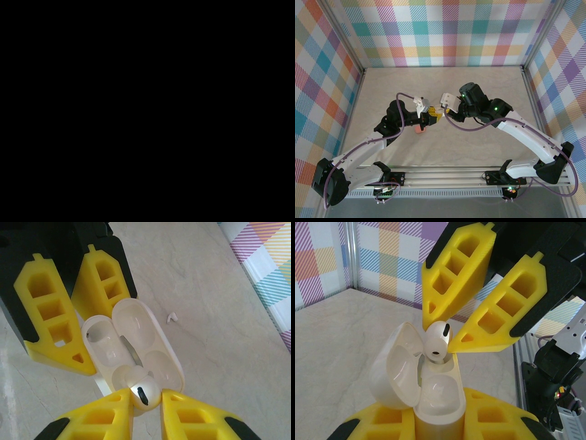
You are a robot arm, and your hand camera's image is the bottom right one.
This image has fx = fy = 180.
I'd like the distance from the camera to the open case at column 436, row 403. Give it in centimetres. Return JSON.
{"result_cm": 6.9}
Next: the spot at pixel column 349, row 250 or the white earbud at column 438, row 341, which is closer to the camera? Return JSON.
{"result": "white earbud at column 438, row 341"}
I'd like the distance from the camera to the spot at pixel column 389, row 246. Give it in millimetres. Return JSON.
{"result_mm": 718}
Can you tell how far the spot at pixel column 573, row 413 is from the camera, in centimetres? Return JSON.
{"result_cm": 42.9}
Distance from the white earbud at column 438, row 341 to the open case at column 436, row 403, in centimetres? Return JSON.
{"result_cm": 3.4}
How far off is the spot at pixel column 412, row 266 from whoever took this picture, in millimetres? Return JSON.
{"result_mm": 730}
